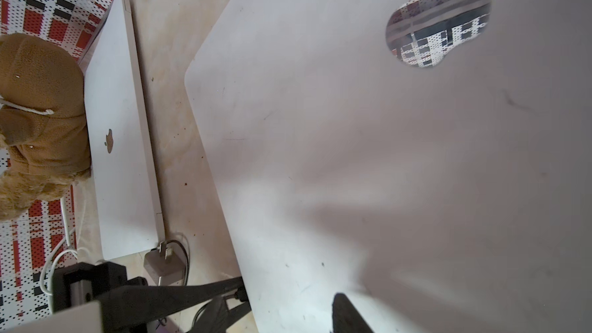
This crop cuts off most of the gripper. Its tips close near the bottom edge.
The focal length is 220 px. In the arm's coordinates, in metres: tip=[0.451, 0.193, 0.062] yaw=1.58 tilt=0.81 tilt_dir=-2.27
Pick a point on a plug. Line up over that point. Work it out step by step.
Plug: at (240, 292)
Where the gripper would land: (317, 288)
Error right in the picture ≈ -0.068 m
Error up in the picture ≈ -0.022 m
Picture right, in the arm's axes = (cos(yaw), sin(yaw)) = (cos(1.58), sin(1.58)) = (-0.009, 1.000)
Picture up, in the arm's axes = (-sin(yaw), cos(yaw)) = (-1.000, -0.009)
Move = error right * picture right + error up * picture up = -0.068 * (-0.009, 1.000) + (-0.022) * (-1.000, -0.009) = (0.023, -0.068) m
Target = tip + move = (0.451, 0.193) + (0.023, -0.068) = (0.474, 0.125) m
Length of the move = sqrt(0.023^2 + (-0.068)^2) = 0.072 m
Lined up already (within 0.02 m)? 0.072 >= 0.02, so no
